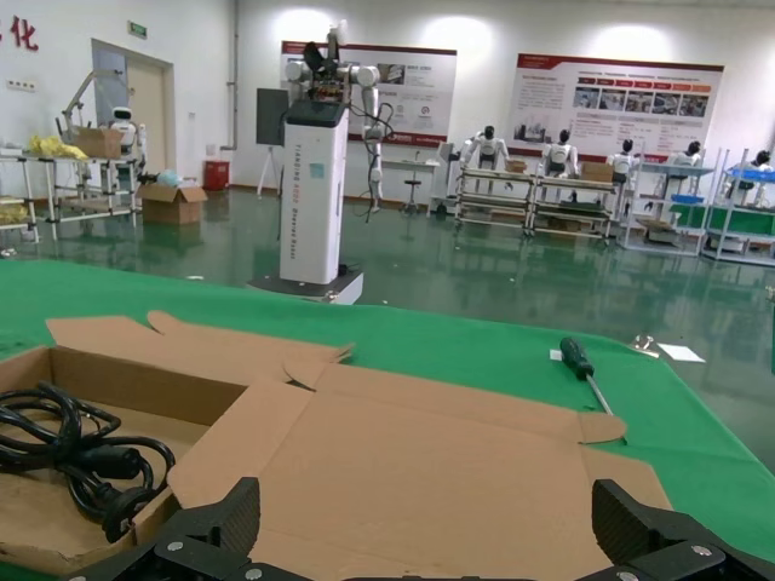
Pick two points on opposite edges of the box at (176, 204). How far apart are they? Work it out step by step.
True size ~ 60.5 cm
Opposite edges: (143, 202), (201, 206)
Size in pixels = sqrt((201 - 143)**2 + (206 - 202)**2) = 58 px
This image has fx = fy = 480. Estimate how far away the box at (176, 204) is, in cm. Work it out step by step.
Distance = focal length * true size / size in pixels = 480 * 60.5 / 58 = 500.7 cm
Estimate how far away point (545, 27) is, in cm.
596.5
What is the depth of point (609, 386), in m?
0.62
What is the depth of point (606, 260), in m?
5.04
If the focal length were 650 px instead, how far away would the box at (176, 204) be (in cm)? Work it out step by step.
Distance = focal length * true size / size in pixels = 650 * 60.5 / 58 = 678.0 cm
